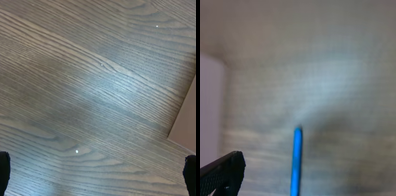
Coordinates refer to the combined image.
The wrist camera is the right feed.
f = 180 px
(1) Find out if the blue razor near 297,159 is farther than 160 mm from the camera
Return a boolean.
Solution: True
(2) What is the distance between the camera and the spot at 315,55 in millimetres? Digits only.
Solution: 250
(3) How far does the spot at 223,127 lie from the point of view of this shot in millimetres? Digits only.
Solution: 269
